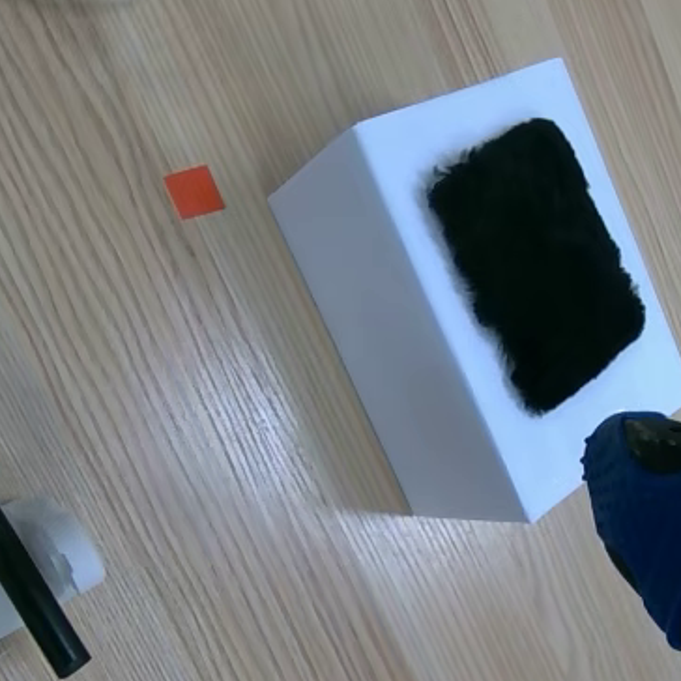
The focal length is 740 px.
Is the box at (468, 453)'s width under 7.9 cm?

No

